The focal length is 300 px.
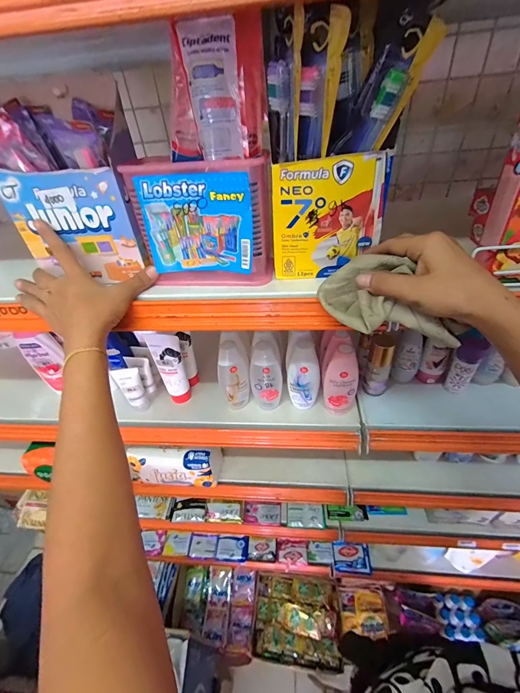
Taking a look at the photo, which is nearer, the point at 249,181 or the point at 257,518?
the point at 249,181

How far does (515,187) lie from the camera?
0.873ft

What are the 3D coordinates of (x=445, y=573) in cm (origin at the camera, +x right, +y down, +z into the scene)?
(57.5, 70.5, 93.3)

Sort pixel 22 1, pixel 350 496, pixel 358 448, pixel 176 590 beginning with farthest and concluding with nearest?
pixel 176 590 → pixel 350 496 → pixel 358 448 → pixel 22 1

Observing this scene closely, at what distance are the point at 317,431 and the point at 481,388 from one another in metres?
0.293

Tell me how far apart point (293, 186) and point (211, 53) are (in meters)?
0.123

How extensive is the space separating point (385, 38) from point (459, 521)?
0.940 meters

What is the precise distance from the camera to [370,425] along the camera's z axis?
0.485m

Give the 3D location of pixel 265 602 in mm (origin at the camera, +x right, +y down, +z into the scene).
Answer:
(24, 1043, 1224)

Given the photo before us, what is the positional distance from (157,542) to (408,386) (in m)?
0.990

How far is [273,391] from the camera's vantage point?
49.6cm

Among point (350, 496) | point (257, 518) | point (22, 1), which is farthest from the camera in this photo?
point (257, 518)

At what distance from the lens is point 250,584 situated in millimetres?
1301

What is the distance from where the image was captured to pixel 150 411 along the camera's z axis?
55.9 centimetres

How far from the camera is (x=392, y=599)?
1.251m

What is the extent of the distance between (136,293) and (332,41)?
0.285 meters

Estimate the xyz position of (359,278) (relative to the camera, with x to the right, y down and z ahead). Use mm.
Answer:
(95, -65, 288)

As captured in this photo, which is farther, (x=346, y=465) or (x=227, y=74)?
(x=346, y=465)

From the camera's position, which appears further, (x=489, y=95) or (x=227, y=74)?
(x=489, y=95)

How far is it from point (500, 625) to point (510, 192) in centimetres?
161.5

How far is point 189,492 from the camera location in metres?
0.638

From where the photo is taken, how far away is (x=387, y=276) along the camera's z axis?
27.2cm

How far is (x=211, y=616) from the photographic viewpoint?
1249mm
